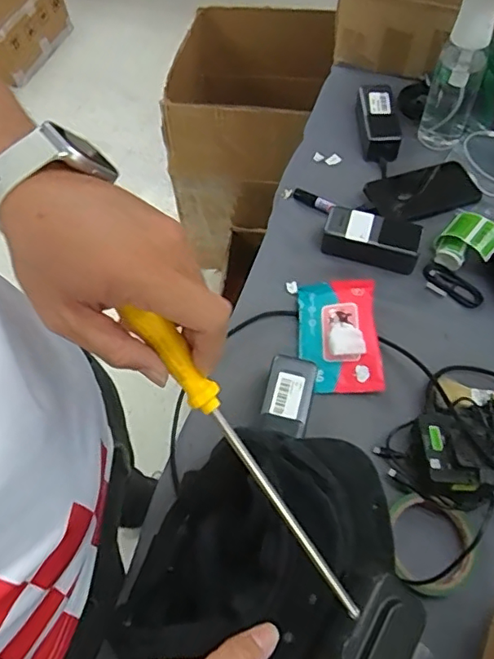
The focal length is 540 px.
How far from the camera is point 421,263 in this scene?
0.75 meters

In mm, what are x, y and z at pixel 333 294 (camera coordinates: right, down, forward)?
(112, -50, 701)

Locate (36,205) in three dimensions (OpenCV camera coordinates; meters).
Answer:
(-0.109, -0.065, 0.271)

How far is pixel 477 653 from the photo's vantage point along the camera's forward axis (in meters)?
0.55

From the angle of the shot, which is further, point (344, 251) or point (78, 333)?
point (344, 251)

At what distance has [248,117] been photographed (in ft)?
3.65

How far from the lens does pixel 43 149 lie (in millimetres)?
279

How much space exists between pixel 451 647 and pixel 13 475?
0.46 m

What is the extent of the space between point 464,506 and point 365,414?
0.14 m

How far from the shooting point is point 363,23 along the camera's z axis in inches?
33.42

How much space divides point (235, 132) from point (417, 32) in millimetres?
444

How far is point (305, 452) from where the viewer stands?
0.55m

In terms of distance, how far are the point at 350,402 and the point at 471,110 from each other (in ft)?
1.76

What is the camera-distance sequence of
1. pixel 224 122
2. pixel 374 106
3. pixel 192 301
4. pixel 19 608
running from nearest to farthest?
pixel 192 301
pixel 19 608
pixel 374 106
pixel 224 122

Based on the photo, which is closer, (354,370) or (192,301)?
(192,301)

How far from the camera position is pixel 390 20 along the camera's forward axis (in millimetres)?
835

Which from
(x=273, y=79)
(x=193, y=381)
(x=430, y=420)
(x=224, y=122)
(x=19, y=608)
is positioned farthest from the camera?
(x=273, y=79)

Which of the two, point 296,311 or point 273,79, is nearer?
point 296,311

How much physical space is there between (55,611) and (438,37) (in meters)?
0.90

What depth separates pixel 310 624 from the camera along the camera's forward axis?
372mm

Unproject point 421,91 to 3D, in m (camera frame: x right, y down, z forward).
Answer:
(0.289, -0.397, 0.861)

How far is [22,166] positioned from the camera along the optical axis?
0.28 meters

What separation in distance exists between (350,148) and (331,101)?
0.349 feet
